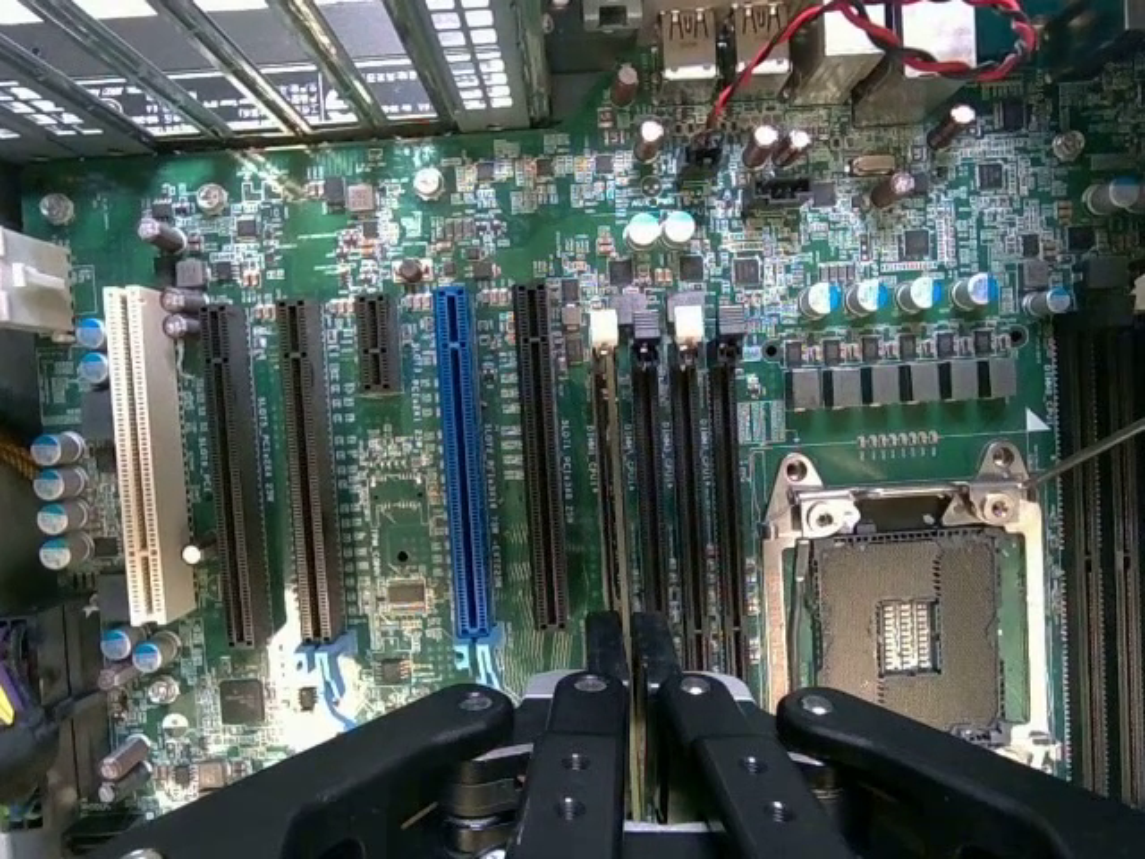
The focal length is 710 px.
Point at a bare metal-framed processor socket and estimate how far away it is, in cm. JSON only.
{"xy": [906, 620], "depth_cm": 19.1}
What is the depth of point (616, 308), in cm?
18.7
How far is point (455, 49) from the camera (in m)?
0.145
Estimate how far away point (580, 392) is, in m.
0.191
